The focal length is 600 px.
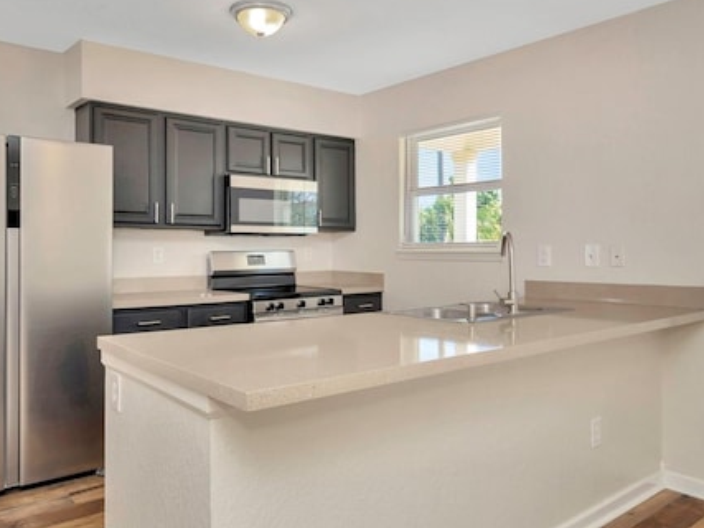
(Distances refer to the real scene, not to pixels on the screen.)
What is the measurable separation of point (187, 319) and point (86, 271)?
0.67 metres

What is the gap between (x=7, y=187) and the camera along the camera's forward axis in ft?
9.33

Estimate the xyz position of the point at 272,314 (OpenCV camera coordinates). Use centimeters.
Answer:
(-52, 33, 389)

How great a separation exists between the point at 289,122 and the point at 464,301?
1.82 m

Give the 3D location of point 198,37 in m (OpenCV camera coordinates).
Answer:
(-0.89, -1.31, 3.37)

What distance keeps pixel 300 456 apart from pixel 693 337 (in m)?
2.27

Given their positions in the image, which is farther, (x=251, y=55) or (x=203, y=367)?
(x=251, y=55)

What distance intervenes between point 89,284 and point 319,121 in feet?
7.33

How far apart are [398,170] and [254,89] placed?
1.21 m

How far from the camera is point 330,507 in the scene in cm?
170

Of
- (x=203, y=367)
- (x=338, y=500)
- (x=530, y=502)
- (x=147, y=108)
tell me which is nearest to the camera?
(x=203, y=367)

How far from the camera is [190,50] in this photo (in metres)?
3.60

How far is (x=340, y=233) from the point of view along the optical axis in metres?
5.02

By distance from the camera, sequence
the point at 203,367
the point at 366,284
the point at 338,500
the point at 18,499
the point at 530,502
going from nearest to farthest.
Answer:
the point at 203,367 < the point at 338,500 < the point at 530,502 < the point at 18,499 < the point at 366,284

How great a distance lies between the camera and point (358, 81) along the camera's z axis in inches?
173

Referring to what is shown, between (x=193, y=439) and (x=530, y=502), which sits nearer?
(x=193, y=439)

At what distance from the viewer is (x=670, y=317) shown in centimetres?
265

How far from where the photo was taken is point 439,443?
1.99m

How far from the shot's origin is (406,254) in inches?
174

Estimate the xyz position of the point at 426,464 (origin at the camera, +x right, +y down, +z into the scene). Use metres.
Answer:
(0.23, 0.64, 1.95)

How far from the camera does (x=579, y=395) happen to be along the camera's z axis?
8.52 feet

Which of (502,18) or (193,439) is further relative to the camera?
(502,18)

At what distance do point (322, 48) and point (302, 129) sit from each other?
0.94 meters
